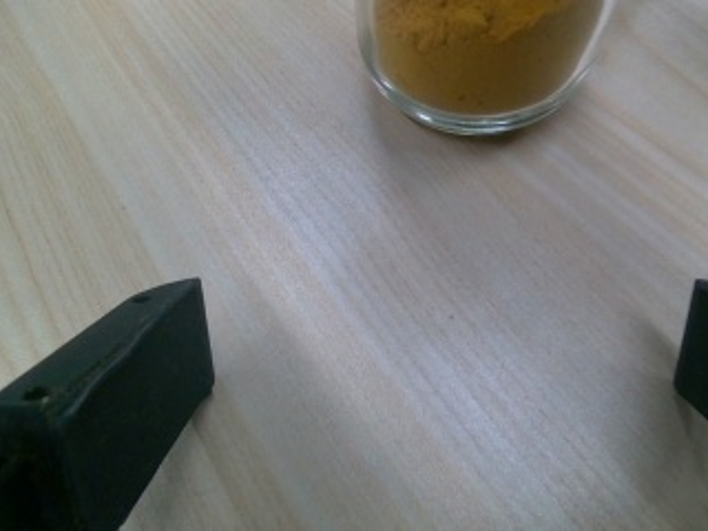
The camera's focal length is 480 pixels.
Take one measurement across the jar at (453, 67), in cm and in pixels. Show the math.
Physical size: about 7.5 cm
Edge pixels: (368, 67), (587, 67)
Apparent size = 587 - 368 = 219 px
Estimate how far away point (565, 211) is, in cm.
15.9
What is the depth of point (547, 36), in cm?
13.8
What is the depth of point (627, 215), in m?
0.159
